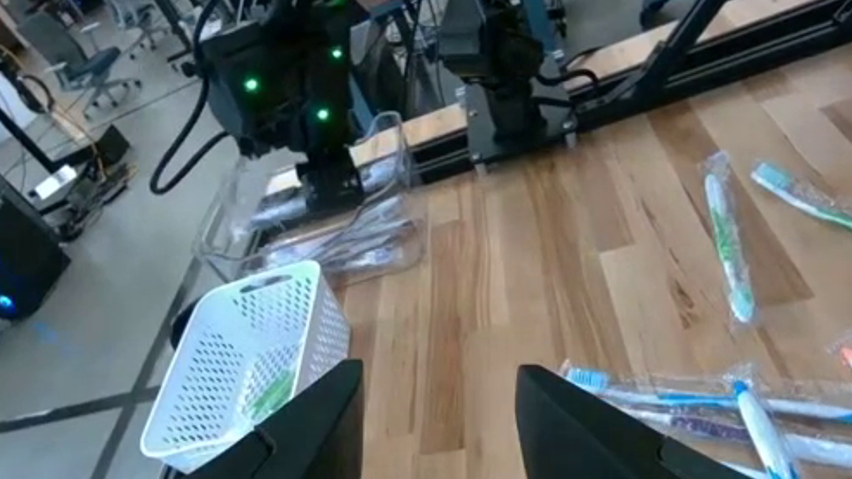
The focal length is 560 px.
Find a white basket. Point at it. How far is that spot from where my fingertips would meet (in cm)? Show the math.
Where the fingertips would meet: pixel (444, 398), depth ≈ 11.0 cm
White basket: pixel (268, 329), depth ≈ 59.8 cm
Forward = object depth − fingertip depth = 59.8 − 11.0 = 48.8 cm
Right of the fingertips ≈ -14.2 cm
Down from the fingertips ≈ 1.2 cm
Total distance = √(forward² + right² + down²) = √(48.8² + (-14.2)² + 1.2²) = 50.8 cm
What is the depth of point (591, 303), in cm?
47.4
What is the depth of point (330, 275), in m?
0.656
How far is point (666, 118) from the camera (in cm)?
59.9
